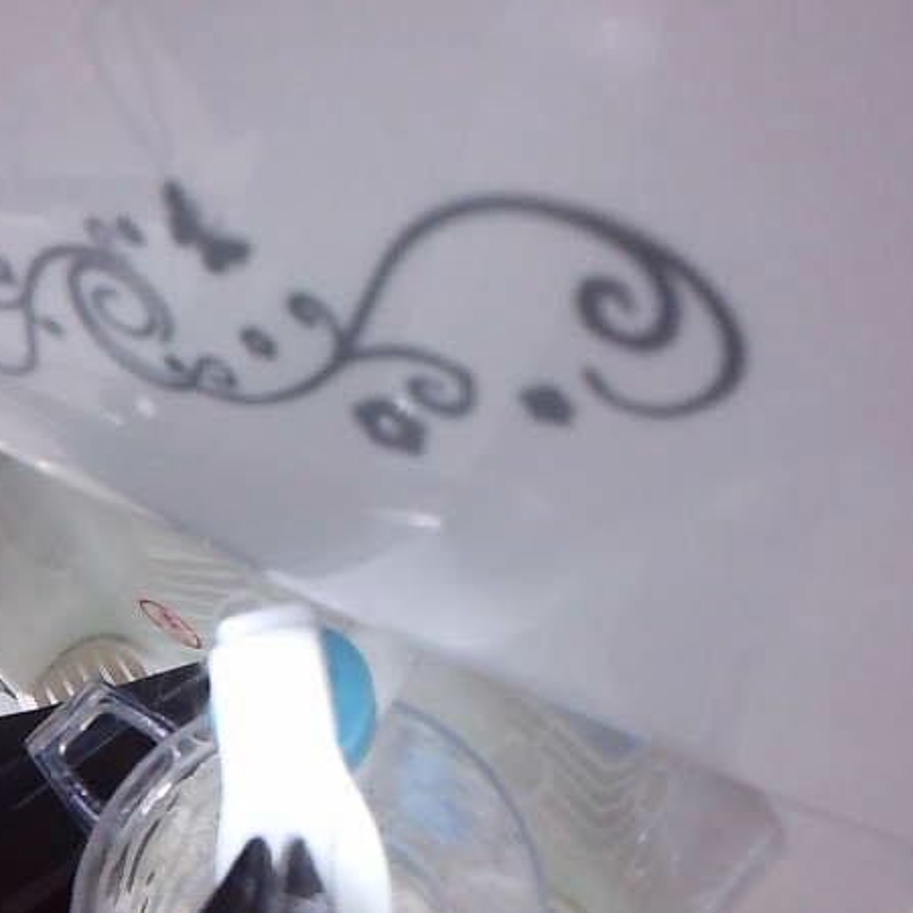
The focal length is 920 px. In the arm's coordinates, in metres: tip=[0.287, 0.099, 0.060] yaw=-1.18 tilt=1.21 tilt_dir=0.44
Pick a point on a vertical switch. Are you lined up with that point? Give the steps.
Vertical switch: pixel (283, 749)
Where the gripper would land if lowered straight down: (274, 852)
Error right in the image ~ 0.000 m
Error up in the image ~ 0.012 m
Image right, in the arm's axes = (cos(yaw), sin(yaw)) = (cos(-1.18), sin(-1.18)) = (0.381, -0.925)
Image up, in the arm's axes = (-sin(yaw), cos(yaw)) = (0.925, 0.381)
Move = error right * image right + error up * image up = 0.000 * (0.381, -0.925) + 0.012 * (0.925, 0.381) = (0.011, 0.005) m
Target = tip + move = (0.287, 0.099) + (0.011, 0.005) = (0.298, 0.104) m
Length of the move = sqrt(0.011**2 + 0.005**2) = 0.012 m
Lined up (within 0.02 m)? 0.012 < 0.02, so yes
